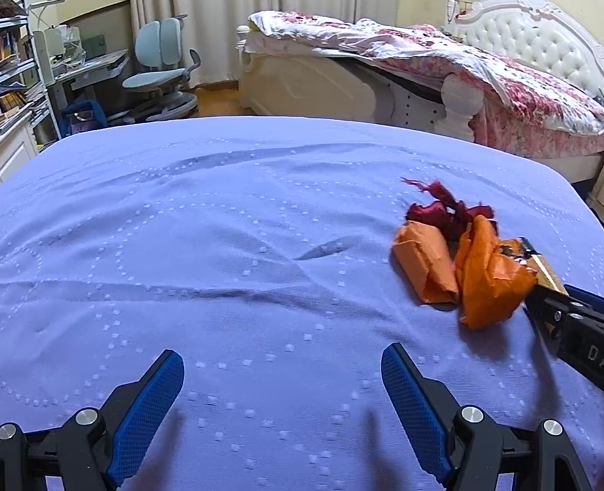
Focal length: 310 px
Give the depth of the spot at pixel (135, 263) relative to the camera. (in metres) 0.176
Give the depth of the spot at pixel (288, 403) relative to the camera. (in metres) 0.120
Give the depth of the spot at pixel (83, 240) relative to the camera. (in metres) 0.192
